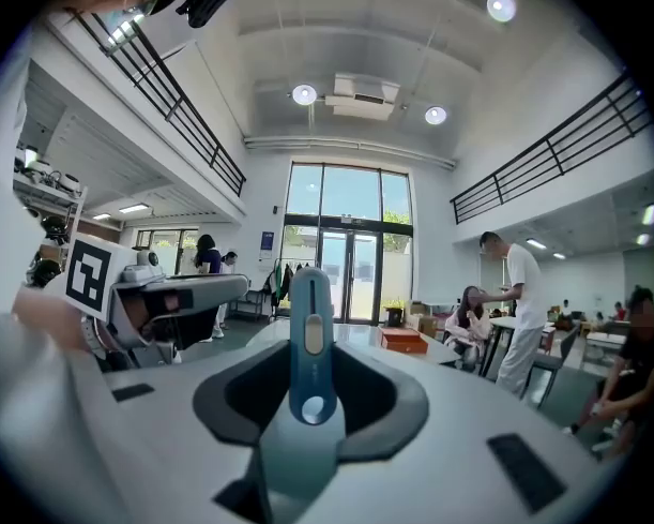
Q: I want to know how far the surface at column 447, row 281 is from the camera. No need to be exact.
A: Close to 379 centimeters.
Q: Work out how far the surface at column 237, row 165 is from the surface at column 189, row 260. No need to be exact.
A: Estimated: 257 centimeters.
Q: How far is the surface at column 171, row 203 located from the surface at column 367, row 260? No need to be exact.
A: Looks like 500 centimeters.
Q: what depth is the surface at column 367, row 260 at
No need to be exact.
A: That's 406 centimeters.
